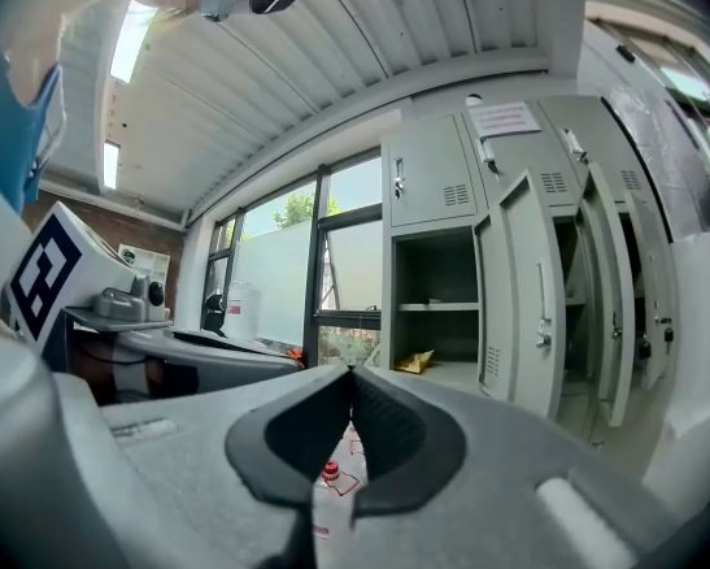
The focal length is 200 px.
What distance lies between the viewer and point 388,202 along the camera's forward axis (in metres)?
0.622

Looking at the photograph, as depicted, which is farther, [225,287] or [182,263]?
[182,263]

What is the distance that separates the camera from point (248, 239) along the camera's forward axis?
99.41 inches

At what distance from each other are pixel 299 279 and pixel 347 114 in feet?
5.218

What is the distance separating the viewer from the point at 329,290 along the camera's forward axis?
1.744 meters

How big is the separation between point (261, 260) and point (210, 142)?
1.595 meters

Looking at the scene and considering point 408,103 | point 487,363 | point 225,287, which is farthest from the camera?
point 225,287

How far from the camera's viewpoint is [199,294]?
9.722 feet

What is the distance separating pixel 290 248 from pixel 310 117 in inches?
54.29

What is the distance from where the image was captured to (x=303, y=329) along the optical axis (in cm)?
165.8

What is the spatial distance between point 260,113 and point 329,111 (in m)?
0.711

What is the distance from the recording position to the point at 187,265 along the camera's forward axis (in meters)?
3.026

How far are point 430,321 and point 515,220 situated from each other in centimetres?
66.1

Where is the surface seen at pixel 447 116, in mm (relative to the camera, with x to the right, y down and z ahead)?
(343, -609, 530)

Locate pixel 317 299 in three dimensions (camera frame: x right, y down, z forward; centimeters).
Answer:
(-32.3, 13.1, 167.0)

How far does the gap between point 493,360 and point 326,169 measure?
2110mm

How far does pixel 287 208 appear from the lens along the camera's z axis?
2.201 metres

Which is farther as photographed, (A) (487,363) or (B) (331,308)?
(B) (331,308)

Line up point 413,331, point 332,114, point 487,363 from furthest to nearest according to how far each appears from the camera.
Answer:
point 332,114 → point 413,331 → point 487,363

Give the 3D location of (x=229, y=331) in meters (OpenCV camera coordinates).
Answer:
(-0.901, 0.355, 1.263)

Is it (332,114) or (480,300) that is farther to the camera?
(332,114)

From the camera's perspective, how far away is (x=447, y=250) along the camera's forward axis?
0.761 m

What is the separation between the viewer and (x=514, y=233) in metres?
0.313
